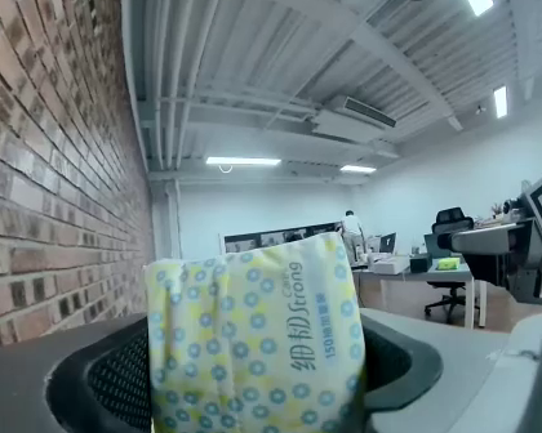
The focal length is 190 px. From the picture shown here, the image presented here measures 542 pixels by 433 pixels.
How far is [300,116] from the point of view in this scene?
7.795 feet

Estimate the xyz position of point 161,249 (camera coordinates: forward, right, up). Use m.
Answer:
(3.413, -2.117, -0.662)

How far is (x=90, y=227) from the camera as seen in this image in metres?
0.527

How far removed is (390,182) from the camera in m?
4.572

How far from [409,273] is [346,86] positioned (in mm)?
2370

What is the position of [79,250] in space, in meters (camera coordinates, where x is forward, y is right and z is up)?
(0.421, -0.573, -0.110)

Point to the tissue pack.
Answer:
[256,369]

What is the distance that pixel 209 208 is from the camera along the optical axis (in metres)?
3.896

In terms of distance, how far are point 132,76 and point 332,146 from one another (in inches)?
136.68

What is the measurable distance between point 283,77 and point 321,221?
3.865 metres

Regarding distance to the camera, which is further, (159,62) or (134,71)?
(134,71)

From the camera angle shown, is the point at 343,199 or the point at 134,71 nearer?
the point at 134,71

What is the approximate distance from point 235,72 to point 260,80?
0.303 meters

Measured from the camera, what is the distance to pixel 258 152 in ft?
12.026

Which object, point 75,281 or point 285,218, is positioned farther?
point 285,218

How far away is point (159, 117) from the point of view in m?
1.678

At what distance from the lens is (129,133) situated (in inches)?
49.84

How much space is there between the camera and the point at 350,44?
1.566 m
